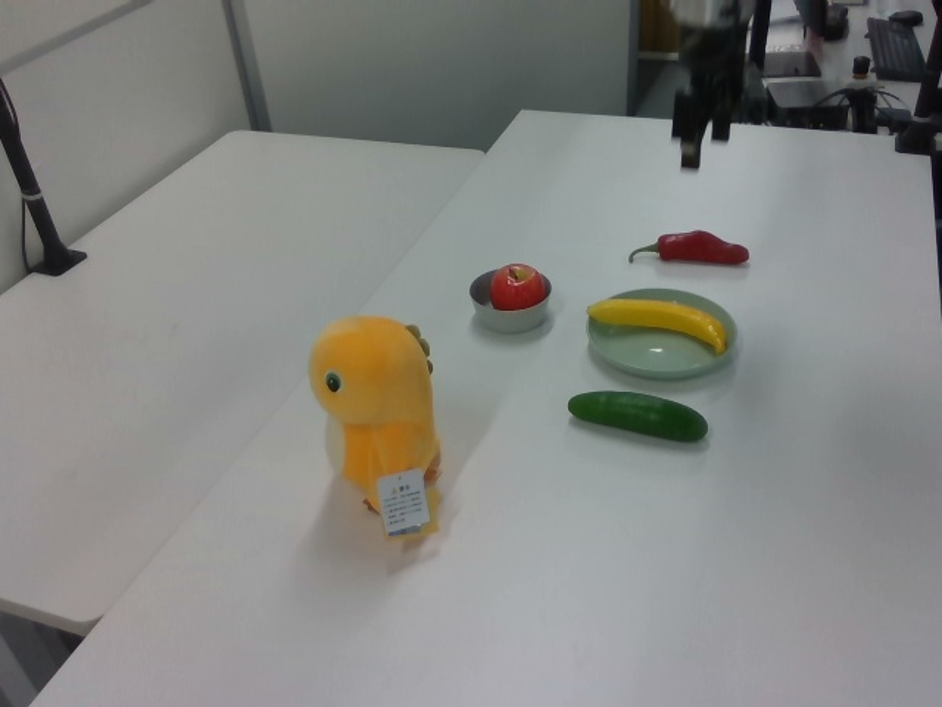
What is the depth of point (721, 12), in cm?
96.1
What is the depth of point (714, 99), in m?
1.034
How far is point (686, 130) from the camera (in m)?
1.052
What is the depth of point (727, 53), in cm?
99.6
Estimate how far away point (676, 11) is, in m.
0.999
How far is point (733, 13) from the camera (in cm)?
95.4
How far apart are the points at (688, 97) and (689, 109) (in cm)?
1.3
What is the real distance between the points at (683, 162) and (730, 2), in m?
0.185
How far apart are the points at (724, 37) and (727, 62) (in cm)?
2.9
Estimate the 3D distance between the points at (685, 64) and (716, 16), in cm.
6.8
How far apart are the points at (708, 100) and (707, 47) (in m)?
0.063
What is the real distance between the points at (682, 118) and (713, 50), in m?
0.078
